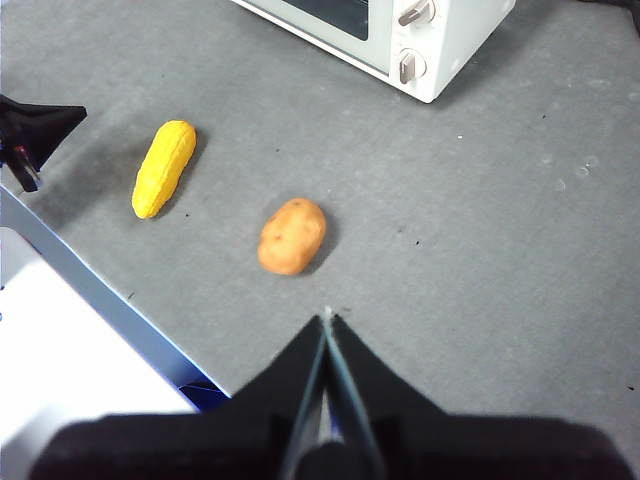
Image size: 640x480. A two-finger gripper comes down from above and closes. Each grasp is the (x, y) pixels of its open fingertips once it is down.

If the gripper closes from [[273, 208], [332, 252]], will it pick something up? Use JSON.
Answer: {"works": true}

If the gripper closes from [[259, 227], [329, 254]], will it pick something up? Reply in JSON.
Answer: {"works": true}

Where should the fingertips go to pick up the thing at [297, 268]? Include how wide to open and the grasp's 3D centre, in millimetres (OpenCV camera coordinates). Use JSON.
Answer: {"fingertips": [[254, 252], [332, 226]], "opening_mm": 90, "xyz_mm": [-38, 1, 494]}

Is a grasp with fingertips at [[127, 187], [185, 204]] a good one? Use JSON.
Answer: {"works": true}

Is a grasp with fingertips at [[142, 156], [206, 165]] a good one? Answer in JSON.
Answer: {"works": true}

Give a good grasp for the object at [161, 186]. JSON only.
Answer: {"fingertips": [[132, 187], [200, 170]]}

